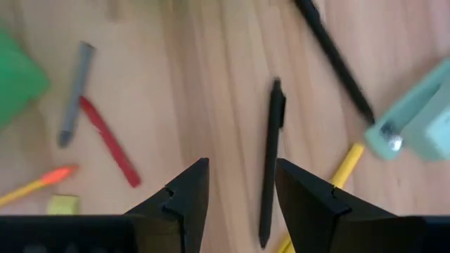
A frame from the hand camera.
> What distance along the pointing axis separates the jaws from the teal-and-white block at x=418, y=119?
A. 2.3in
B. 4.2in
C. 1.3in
A.
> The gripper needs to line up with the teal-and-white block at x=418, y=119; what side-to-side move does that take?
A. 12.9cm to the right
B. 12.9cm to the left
A.
